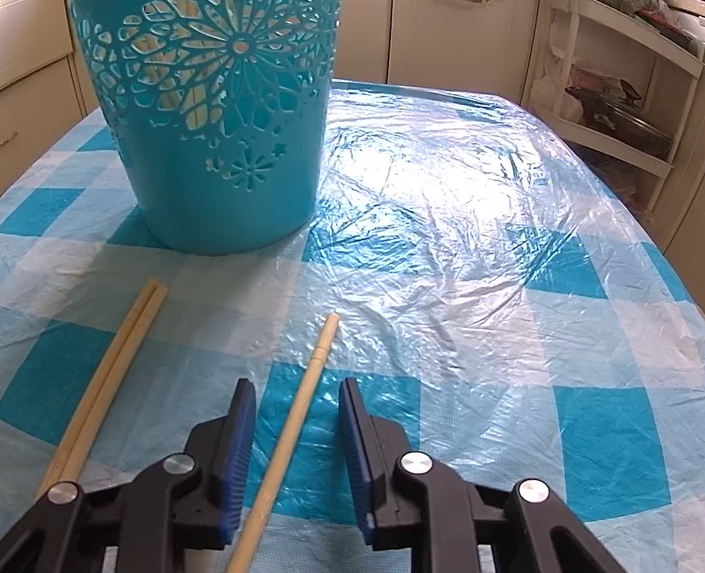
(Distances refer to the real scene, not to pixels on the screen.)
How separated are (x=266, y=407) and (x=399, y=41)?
0.988 meters

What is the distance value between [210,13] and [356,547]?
0.561 ft

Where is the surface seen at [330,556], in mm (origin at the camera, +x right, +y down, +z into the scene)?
(-3, 76, 90)

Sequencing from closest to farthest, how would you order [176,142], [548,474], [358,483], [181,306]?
[358,483] < [548,474] < [176,142] < [181,306]

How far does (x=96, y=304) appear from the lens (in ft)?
0.487

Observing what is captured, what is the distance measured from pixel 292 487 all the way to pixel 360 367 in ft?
0.168

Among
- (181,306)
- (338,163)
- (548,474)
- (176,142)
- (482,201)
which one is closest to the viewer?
(548,474)

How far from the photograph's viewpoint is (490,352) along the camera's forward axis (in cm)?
14.9

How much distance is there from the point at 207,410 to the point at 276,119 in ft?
0.371

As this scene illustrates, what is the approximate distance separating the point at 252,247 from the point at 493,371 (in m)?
0.122

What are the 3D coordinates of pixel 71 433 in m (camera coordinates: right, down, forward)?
(-0.096, 0.052, 0.101)

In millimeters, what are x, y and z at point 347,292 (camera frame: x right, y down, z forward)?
(-2, 3, 168)

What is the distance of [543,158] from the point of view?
0.289 m

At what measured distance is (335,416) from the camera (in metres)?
0.125

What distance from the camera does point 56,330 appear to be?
0.135 meters

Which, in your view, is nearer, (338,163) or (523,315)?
(523,315)

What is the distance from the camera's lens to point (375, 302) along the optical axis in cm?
16.5

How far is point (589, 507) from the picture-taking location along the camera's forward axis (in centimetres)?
9.9

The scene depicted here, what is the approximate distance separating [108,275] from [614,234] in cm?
30.6

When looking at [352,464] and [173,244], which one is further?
[173,244]

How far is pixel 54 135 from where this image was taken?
39.05 inches

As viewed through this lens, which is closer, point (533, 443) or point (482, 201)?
point (533, 443)

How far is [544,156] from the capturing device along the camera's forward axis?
29.3 cm
